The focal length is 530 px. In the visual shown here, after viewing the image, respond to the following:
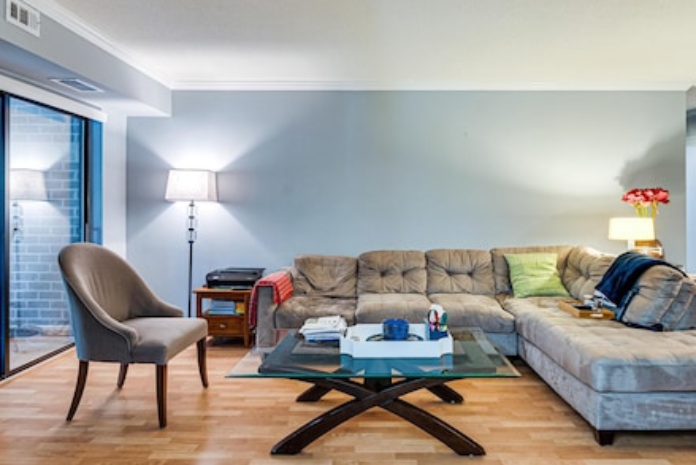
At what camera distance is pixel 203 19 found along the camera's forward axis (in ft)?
11.2

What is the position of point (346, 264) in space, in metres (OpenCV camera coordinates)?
(-0.01, 0.28, 4.75)

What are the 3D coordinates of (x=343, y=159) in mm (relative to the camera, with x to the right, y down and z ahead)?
(-41, -709, 5081)

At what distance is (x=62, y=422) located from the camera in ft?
10.1

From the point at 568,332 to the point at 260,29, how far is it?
9.16 feet

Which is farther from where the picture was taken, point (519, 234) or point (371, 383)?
point (519, 234)

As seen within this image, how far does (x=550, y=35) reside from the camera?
358 cm

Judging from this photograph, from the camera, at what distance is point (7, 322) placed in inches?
149

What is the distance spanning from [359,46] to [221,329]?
2609 millimetres

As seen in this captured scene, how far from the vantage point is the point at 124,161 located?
204 inches

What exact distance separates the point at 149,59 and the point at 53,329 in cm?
235

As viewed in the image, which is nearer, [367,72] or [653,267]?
[653,267]

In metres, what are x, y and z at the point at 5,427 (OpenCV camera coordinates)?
(-1.87, 1.06, 3.00)

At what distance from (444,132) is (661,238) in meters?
2.36

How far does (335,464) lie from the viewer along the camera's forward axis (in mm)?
2527

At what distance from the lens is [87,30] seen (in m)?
3.58

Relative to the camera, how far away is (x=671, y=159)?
4.97 meters

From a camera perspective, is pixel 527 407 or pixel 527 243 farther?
pixel 527 243

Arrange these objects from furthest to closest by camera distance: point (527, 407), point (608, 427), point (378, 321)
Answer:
point (378, 321)
point (527, 407)
point (608, 427)

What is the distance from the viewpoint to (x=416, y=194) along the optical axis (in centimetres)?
508

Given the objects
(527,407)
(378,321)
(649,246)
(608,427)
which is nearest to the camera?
(608,427)

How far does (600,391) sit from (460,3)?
7.43 ft

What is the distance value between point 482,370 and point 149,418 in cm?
193
